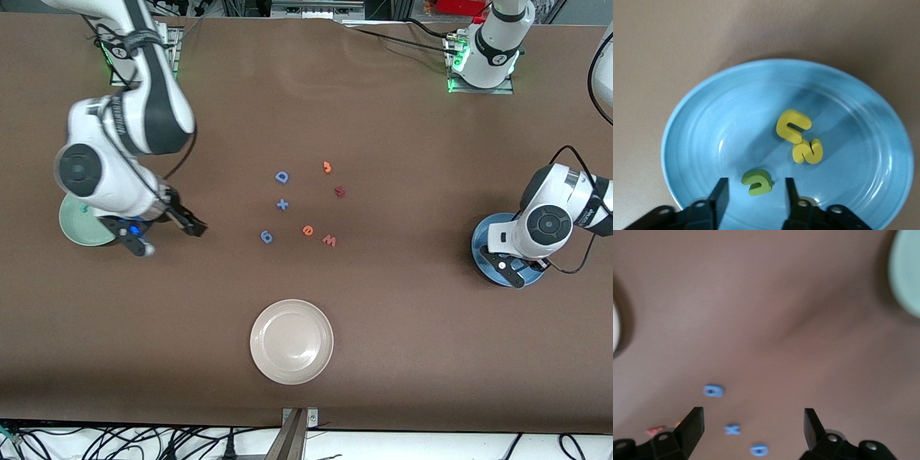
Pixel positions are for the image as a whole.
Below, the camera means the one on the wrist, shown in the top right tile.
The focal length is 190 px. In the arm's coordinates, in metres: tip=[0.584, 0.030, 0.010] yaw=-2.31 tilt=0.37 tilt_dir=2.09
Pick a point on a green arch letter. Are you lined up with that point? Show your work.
Green arch letter: at (757, 182)
Spot straight below the gripper: (756, 184)
Offset right in the picture ≈ -0.001 m
Offset up in the picture ≈ -0.002 m
Picture right, in the arm's axes = (cos(yaw), sin(yaw)) = (cos(-2.31), sin(-2.31)) = (-0.674, -0.739)
Picture up, in the arm's axes = (-sin(yaw), cos(yaw)) = (0.739, -0.674)
Move = offset right × picture right + offset up × picture up = -0.001 × (-0.674, -0.739) + (-0.002) × (0.739, -0.674) = (-0.001, 0.002) m
Target = tip + move = (0.584, 0.030) + (-0.001, 0.002) = (0.583, 0.032) m
Length of the move = √((-0.001)² + 0.002²) = 0.002 m
Lined up (within 0.02 m)? 0.002 < 0.02, so yes
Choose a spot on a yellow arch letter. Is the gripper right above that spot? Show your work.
Yellow arch letter: at (784, 126)
Spot straight below the gripper: (756, 184)
Offset right in the picture ≈ 0.023 m
Offset up in the picture ≈ 0.061 m
Picture right, in the arm's axes = (cos(yaw), sin(yaw)) = (cos(-2.31), sin(-2.31)) = (-0.674, -0.739)
Picture up, in the arm's axes = (-sin(yaw), cos(yaw)) = (0.739, -0.674)
Move = offset right × picture right + offset up × picture up = 0.023 × (-0.674, -0.739) + 0.061 × (0.739, -0.674) = (0.030, -0.058) m
Target = tip + move = (0.584, 0.030) + (0.030, -0.058) = (0.614, -0.028) m
Length of the move = √(0.030² + (-0.058)²) = 0.065 m
Lined up (within 0.02 m)? 0.065 ≥ 0.02, so no
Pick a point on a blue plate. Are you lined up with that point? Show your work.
Blue plate: at (699, 129)
Spot straight below the gripper: (756, 184)
Offset right in the picture ≈ -0.046 m
Offset up in the picture ≈ 0.053 m
Picture right, in the arm's axes = (cos(yaw), sin(yaw)) = (cos(-2.31), sin(-2.31)) = (-0.674, -0.739)
Picture up, in the arm's axes = (-sin(yaw), cos(yaw)) = (0.739, -0.674)
Move = offset right × picture right + offset up × picture up = -0.046 × (-0.674, -0.739) + 0.053 × (0.739, -0.674) = (0.070, -0.002) m
Target = tip + move = (0.584, 0.030) + (0.070, -0.002) = (0.654, 0.028) m
Length of the move = √(0.070² + (-0.002)²) = 0.070 m
Lined up (within 0.02 m)? 0.070 ≥ 0.02, so no
